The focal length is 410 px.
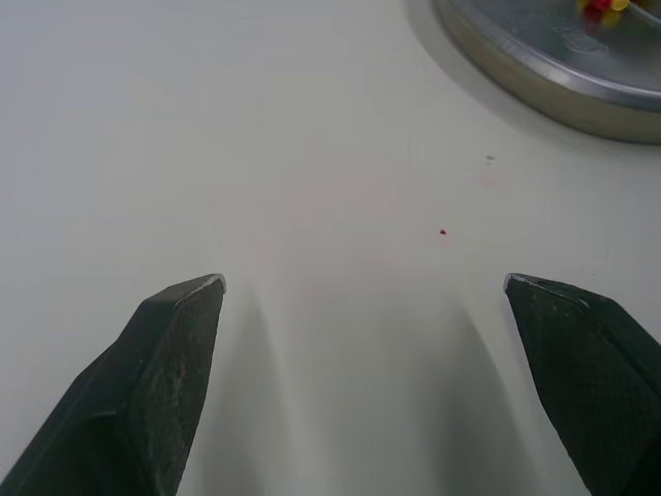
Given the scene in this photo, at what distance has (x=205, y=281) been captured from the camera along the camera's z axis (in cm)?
9.1

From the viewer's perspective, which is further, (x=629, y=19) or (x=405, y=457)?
(x=629, y=19)

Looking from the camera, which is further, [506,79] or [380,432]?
[506,79]

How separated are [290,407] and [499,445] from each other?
0.054m

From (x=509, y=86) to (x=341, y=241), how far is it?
3.94 inches

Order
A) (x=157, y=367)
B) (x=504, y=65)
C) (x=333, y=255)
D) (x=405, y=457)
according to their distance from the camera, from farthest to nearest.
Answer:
(x=504, y=65)
(x=333, y=255)
(x=405, y=457)
(x=157, y=367)

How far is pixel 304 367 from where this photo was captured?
112 millimetres

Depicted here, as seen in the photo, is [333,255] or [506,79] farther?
[506,79]

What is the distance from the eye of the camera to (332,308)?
120 mm

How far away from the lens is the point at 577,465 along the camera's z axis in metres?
0.073

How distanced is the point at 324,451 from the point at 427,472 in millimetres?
26

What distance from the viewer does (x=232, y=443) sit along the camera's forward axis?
10.2 centimetres

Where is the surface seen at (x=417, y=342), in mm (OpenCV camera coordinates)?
(24, 27, 115)

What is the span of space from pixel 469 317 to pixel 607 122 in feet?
0.306

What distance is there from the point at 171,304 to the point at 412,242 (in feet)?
0.263

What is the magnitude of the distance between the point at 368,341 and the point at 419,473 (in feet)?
0.115

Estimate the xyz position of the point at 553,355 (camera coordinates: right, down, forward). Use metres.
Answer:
(0.044, 0.022, 0.081)

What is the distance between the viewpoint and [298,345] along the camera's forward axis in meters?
0.115

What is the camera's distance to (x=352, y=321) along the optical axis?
4.65 inches

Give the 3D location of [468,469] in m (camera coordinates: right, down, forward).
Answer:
(0.033, 0.055, 0.099)

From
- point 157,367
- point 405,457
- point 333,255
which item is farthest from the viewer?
point 333,255

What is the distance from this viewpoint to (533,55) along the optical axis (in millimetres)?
149

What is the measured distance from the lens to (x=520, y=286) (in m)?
0.094
